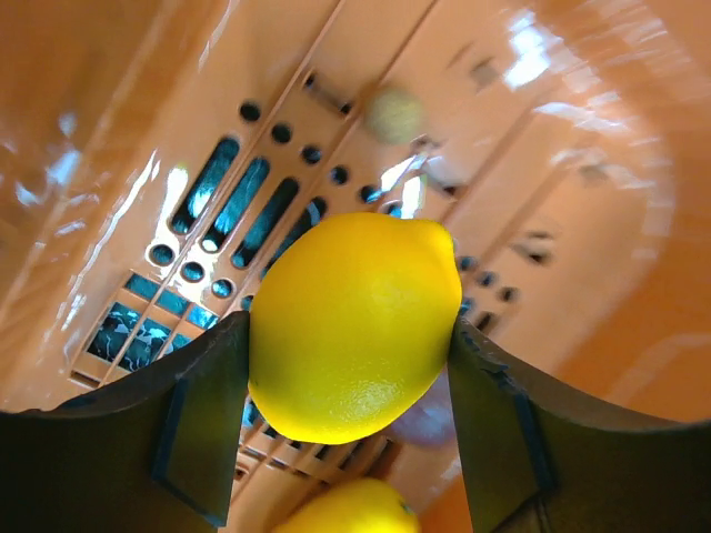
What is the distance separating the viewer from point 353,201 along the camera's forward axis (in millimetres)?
207

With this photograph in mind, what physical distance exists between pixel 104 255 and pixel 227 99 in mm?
90

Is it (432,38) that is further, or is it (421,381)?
(432,38)

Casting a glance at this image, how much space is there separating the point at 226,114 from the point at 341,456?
0.20 metres

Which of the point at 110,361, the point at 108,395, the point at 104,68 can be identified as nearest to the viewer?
the point at 108,395

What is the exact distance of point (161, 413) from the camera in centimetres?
7.3

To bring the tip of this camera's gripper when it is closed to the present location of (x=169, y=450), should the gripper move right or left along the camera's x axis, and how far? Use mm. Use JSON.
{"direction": "left", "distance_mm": 31}

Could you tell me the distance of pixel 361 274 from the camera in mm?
125

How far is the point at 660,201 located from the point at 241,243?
21.3 centimetres

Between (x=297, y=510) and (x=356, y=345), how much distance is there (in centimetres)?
19.3

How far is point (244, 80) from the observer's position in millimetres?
182

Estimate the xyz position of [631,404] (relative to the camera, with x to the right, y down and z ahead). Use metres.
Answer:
(0.135, 0.066, 0.211)

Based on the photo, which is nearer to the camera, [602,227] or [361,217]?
[361,217]

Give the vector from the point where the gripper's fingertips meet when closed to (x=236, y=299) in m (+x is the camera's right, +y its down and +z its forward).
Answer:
(-0.058, -0.005, 0.066)

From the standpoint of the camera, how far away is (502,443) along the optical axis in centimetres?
8.9

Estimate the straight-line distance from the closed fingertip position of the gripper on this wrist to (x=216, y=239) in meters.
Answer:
0.09

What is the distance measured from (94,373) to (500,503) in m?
0.20

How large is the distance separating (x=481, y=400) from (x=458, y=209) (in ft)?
0.42

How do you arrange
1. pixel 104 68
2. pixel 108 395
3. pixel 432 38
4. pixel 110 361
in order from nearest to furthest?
1. pixel 108 395
2. pixel 104 68
3. pixel 432 38
4. pixel 110 361

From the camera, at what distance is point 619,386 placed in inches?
8.65

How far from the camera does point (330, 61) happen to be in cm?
18.4

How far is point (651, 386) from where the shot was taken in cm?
20.7

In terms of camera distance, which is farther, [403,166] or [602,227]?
[602,227]

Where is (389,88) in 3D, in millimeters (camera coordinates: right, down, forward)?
(14, -81, 191)

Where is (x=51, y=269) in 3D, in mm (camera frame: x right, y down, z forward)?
(-128, -1, 180)

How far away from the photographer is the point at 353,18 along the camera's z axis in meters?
0.18

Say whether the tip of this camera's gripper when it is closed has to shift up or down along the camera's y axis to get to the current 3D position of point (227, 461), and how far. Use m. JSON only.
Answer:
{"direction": "down", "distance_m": 0.029}
